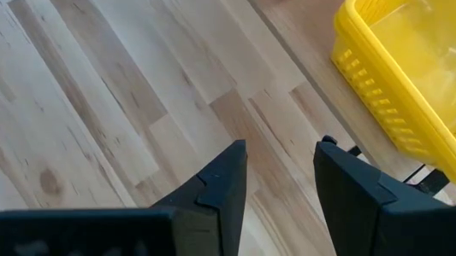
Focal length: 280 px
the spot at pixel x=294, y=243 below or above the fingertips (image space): below
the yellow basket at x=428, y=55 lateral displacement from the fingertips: right: 0.118 m
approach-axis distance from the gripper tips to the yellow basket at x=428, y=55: 0.111 m
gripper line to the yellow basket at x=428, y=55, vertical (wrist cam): up: 0.017 m
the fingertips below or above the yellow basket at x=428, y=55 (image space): below
